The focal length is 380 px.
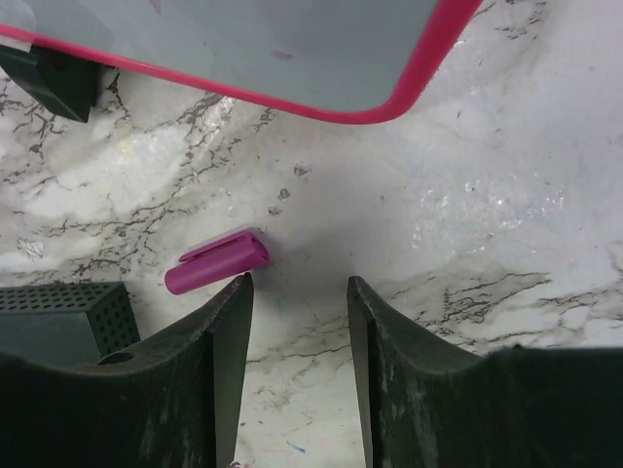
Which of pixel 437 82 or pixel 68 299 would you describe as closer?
pixel 437 82

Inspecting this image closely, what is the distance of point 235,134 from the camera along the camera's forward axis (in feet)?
0.448

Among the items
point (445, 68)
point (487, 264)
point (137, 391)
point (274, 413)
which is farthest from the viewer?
point (274, 413)

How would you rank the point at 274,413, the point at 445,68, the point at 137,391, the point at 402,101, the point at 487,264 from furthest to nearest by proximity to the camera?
1. the point at 274,413
2. the point at 487,264
3. the point at 445,68
4. the point at 402,101
5. the point at 137,391

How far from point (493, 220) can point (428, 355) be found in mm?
82

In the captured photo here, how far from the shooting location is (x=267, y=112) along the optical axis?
0.133 meters

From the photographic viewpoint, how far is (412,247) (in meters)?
0.144

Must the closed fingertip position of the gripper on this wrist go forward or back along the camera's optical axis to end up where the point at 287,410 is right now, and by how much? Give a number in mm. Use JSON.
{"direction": "forward", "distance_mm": 26}

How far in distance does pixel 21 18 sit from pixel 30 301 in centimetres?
10.4

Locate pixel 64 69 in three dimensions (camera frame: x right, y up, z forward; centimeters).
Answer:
(-7.6, 5.1, 11.5)

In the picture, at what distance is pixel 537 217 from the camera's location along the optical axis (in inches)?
5.36

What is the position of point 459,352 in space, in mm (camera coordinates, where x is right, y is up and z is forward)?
(29, -23, 76)

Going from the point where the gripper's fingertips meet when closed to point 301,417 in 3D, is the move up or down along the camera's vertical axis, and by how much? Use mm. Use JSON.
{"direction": "down", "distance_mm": 64}

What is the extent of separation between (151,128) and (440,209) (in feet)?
0.359

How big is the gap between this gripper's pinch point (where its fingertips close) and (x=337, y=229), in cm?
2.7

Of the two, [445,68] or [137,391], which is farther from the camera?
[445,68]

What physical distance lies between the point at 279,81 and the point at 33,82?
7.4 cm

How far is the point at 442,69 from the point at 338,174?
0.048 m

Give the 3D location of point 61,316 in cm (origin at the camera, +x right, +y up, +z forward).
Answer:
(-9.3, -2.9, 13.9)

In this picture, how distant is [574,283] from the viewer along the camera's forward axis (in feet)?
0.469

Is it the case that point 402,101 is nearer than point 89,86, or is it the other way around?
point 402,101

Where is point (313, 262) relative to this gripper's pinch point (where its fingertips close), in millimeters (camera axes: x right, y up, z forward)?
(6, 9, 1)

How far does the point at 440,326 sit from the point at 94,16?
0.150 meters

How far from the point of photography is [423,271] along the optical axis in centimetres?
14.7

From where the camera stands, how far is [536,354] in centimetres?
3.4

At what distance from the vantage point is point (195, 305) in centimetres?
16.2

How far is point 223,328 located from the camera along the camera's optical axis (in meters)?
0.102
